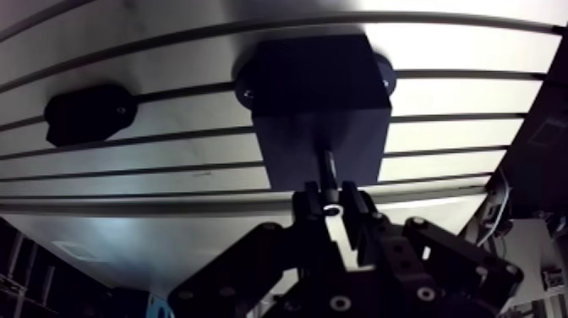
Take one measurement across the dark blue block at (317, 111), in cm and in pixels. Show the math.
True size ≈ 7.3 cm
Opposite edges: (252, 118), (391, 105)
Size in the image = √((391 - 252)² + (118 - 105)²) = 140 px
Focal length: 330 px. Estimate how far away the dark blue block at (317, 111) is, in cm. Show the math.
Depth = focal length × true size / size in the image = 330 × 7.3 / 140 = 17.2 cm
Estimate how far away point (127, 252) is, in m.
0.523
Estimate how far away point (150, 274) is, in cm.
62.2
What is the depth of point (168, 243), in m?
0.466
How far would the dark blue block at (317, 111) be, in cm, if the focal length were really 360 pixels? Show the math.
Depth = focal length × true size / size in the image = 360 × 7.3 / 140 = 18.8 cm
